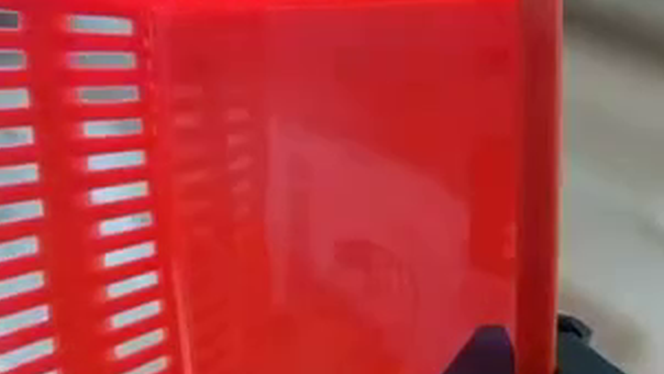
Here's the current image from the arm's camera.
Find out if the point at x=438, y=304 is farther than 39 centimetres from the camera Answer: no
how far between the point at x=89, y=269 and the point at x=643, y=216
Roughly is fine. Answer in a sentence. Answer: The distance separating the point at x=89, y=269 and the point at x=643, y=216 is roughly 22 centimetres.
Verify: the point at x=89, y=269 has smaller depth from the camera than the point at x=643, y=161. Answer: yes
